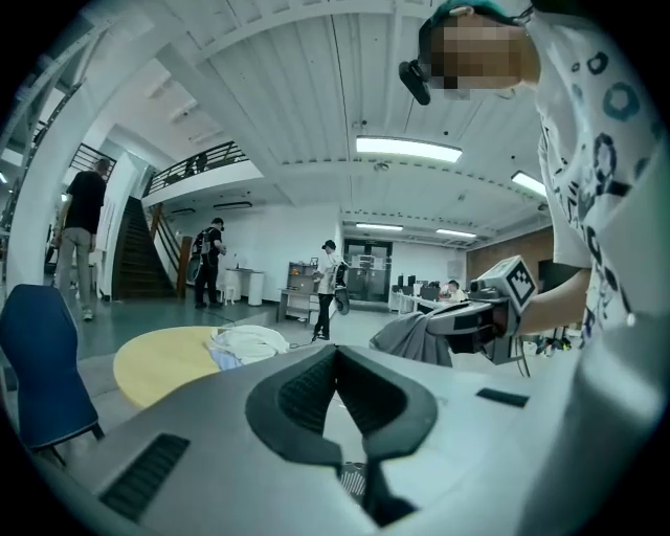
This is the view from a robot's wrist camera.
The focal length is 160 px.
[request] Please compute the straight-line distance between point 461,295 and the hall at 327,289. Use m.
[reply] 2.61 m.
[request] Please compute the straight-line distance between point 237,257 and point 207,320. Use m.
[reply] 2.36 m.
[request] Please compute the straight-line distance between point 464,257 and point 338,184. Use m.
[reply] 4.78 m.
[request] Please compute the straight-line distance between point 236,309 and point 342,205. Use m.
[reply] 3.41 m.
